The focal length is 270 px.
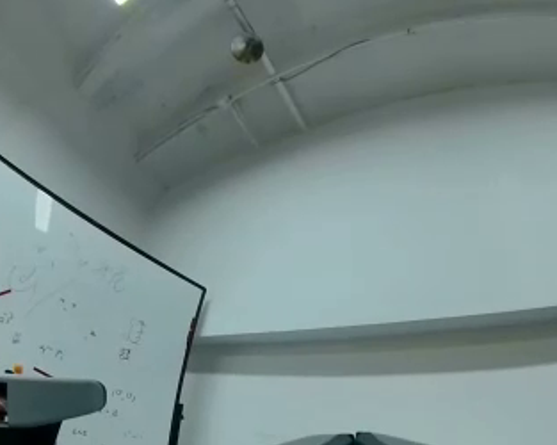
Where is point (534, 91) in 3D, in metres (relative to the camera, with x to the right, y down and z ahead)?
(1.407, -0.915, 1.149)

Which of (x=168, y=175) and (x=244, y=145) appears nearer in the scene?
(x=244, y=145)

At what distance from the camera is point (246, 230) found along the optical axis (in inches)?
61.28

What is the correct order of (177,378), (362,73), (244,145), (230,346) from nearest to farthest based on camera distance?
(177,378)
(230,346)
(362,73)
(244,145)

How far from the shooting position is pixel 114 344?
0.926 metres

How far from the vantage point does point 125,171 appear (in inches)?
102.30

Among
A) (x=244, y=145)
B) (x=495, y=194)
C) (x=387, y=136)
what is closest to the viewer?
(x=495, y=194)

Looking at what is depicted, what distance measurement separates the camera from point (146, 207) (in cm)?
266.8

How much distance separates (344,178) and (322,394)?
3.395ft

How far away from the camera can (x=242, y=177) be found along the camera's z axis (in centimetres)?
203.7

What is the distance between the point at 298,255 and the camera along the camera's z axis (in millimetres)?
1199

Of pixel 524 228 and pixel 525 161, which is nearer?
pixel 524 228

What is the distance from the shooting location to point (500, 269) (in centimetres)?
66.2

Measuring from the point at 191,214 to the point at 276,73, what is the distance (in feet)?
3.730

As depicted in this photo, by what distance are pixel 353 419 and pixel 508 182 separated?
3.681ft

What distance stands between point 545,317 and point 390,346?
0.563 meters

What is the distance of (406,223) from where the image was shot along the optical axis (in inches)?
39.04

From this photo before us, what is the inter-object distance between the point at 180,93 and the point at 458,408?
2.748m

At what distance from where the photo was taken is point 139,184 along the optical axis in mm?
2687

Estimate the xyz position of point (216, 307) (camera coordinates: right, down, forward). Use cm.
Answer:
(-31.3, 39.3, 128.6)

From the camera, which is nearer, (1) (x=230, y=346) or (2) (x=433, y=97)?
(1) (x=230, y=346)

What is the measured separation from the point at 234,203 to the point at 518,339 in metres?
1.713

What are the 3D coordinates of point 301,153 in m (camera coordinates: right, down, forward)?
(0.139, -0.445, 1.799)
